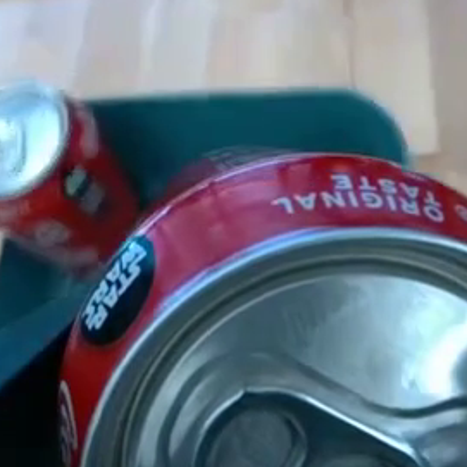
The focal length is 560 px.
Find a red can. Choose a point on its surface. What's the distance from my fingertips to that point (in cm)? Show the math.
Where the fingertips would meet: pixel (265, 310), depth ≈ 11.0 cm
Red can: pixel (38, 174), depth ≈ 22.1 cm
Forward = object depth − fingertip depth = 22.1 − 11.0 = 11.1 cm
Right of the fingertips ≈ -7.9 cm
Down from the fingertips ≈ -3.4 cm
Straight-line distance = √(forward² + right² + down²) = √(11.1² + (-7.9)² + (-3.4)²) = 14.0 cm
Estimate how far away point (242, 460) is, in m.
0.06
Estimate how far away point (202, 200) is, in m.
0.07
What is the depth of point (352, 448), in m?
0.06
